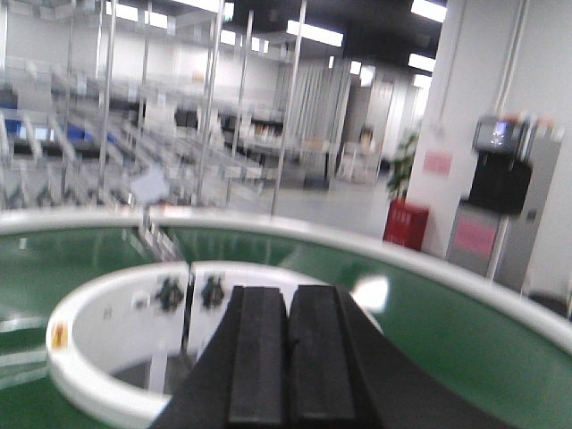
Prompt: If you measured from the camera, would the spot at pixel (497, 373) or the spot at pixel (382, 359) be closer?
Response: The spot at pixel (382, 359) is nearer.

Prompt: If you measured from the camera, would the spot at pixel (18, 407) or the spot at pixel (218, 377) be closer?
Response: The spot at pixel (218, 377) is nearer.

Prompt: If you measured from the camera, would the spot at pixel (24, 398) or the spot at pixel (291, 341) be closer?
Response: The spot at pixel (291, 341) is nearer.

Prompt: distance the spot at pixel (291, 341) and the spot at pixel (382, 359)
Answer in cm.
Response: Roughly 2.0 centimeters.

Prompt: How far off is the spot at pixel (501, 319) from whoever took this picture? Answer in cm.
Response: That's 118.7 centimeters.

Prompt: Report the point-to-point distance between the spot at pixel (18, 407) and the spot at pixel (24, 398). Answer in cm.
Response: About 2.2 centimeters, straight-line.

